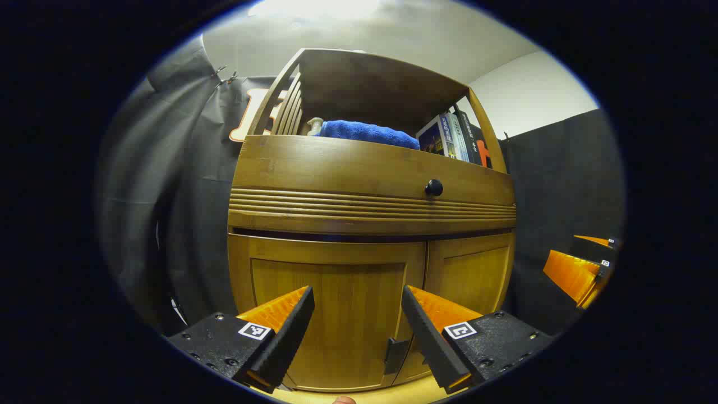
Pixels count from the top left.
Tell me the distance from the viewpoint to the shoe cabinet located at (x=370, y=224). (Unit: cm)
~21.6 centimeters
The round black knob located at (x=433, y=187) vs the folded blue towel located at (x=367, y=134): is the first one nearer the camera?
yes
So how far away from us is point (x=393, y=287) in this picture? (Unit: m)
~0.218 meters
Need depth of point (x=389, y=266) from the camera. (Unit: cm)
~21.9 centimeters
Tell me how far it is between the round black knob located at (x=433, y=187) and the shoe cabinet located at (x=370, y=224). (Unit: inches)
~4.2 inches
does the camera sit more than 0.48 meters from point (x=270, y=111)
no
